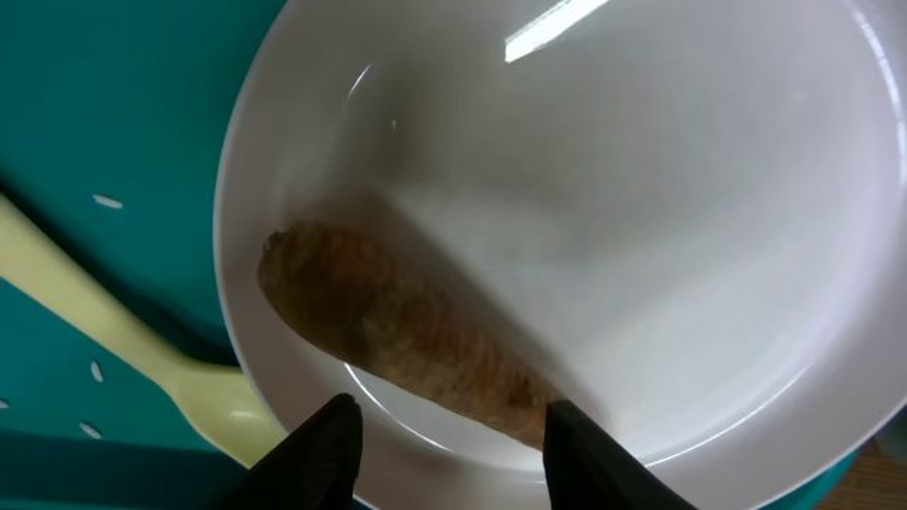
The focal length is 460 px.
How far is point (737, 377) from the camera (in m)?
0.145
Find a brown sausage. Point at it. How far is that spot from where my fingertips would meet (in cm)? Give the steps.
Where the fingertips would meet: at (451, 419), depth ~ 9.5 cm
Brown sausage: at (366, 310), depth ~ 9.9 cm
Ahead = object depth - fingertip depth = 9.9 - 9.5 = 0.4 cm
Right of the fingertips ~ -1.8 cm
Down from the fingertips ~ -2.2 cm
Distance = sqrt(ahead**2 + right**2 + down**2) = sqrt(0.4**2 + (-1.8)**2 + (-2.2)**2) = 2.9 cm
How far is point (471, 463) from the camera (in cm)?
15.4
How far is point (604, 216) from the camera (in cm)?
12.3
